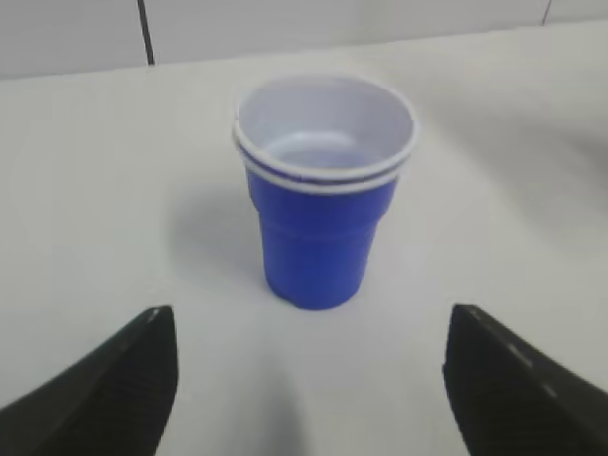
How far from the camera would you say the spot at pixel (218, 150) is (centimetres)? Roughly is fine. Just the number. 31
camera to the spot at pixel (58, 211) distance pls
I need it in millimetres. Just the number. 265
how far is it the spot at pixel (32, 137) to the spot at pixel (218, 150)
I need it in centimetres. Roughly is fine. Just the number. 12
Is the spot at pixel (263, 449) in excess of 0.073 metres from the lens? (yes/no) yes
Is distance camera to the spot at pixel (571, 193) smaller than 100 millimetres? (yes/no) no
